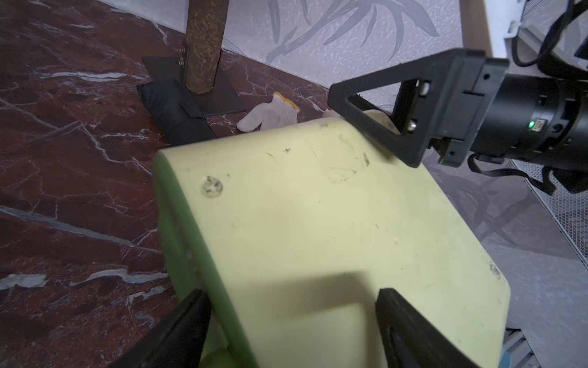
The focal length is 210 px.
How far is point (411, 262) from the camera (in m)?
0.128
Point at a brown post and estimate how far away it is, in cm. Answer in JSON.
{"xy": [207, 12], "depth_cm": 28.8}
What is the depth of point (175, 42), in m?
0.436
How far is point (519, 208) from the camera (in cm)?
57.1
